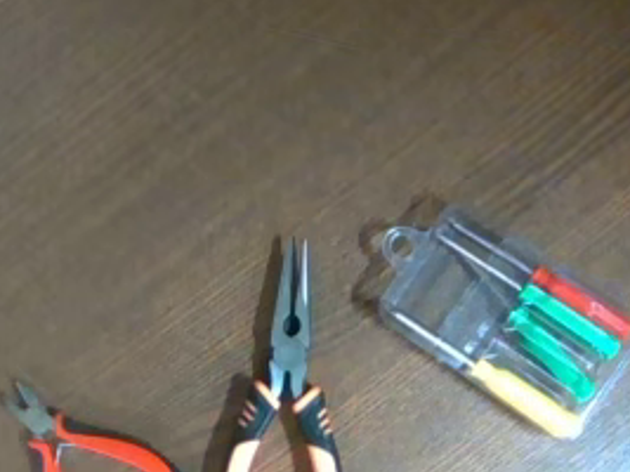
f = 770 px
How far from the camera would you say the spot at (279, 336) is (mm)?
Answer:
~385 mm.
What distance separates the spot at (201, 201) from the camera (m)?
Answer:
~0.411 m.
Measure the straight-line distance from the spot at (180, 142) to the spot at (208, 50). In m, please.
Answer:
~0.055 m.
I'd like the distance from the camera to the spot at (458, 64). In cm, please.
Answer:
~43.6 cm.
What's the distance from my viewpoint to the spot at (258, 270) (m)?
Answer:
~0.405 m.
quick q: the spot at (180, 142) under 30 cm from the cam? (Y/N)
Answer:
N.
